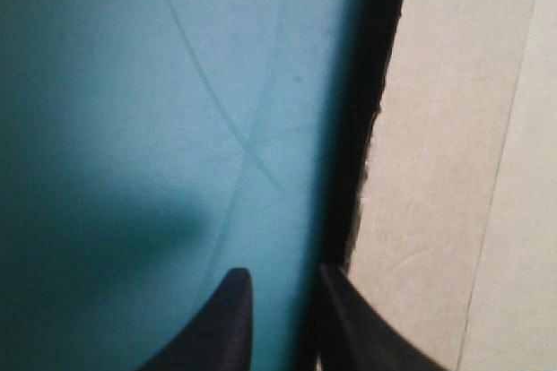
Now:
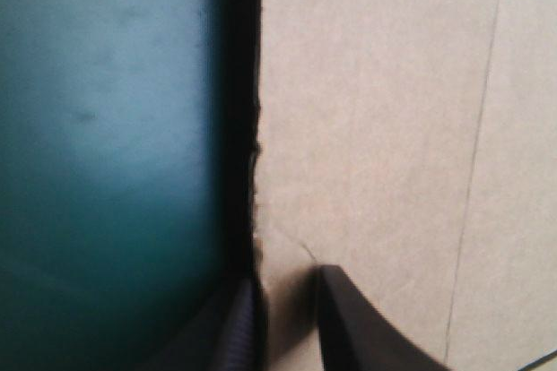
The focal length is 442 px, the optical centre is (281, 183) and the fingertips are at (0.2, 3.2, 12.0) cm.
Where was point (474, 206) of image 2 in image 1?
[495, 212]
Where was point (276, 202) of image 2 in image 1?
[381, 147]
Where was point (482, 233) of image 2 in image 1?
[499, 236]
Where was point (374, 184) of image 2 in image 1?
[435, 161]
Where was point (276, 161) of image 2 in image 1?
[386, 121]
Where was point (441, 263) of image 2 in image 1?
[469, 245]
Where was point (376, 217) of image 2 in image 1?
[433, 185]
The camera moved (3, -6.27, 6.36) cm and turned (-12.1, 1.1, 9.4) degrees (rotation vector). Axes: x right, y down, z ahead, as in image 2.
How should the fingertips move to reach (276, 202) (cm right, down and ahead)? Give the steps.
Match in image 1: (381, 147)
Lens distortion: small
Without the rotation = (381, 147) rotated by (12.1, -1.1, -9.4) degrees = (361, 35)
Shift in y = 35 - 202 = -167 px
Pixels from centre = 35 - 183 = -148 px
Depth = (focal length · move down - pixels from centre · move ahead) / shift = (442 · (-6.27) - (-148) · 6.36) / (-167) = (-2771.34 - (-941.28)) / (-167) = -1830.06 / (-167) = 11.0 cm
Right of the camera = (x - centre x) · depth / focal length = (276 - 281) · 11.0 / 442 = -0.1 cm
Down from the camera = (y - centre y) · depth / focal length = (202 - 183) · 11.0 / 442 = 0.5 cm
From the fingertips = (right, down, depth) - fingertips = (-0.1, 0.5, 11.0) - (0.2, 3.2, 12.0) = (-0.3, -2.7, -1.0) cm
Is that point where the fingertips would close? no
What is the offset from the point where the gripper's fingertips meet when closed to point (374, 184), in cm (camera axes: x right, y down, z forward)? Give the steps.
Match in image 1: (435, 161)
Lens distortion: small
Without the rotation = (435, 161) rotated by (12.1, -1.1, -9.4) degrees = (418, 40)
Shift in y = 40 - 184 = -144 px
Pixels from centre = 40 - 183 = -143 px
Depth = (focal length · move down - pixels from centre · move ahead) / shift = (442 · (-6.27) - (-143) · 6.36) / (-144) = (-2771.34 - (-909.48)) / (-144) = -1861.86 / (-144) = 12.9 cm
Right of the camera = (x - centre x) · depth / focal length = (374 - 281) · 12.9 / 442 = 2.7 cm
Down from the camera = (y - centre y) · depth / focal length = (184 - 183) · 12.9 / 442 = 0.0 cm
From the fingertips = (right, down, depth) - fingertips = (2.7, 0.0, 12.9) - (0.2, 3.2, 12.0) = (2.5, -3.2, 0.9) cm
Is that point where the fingertips would close? no
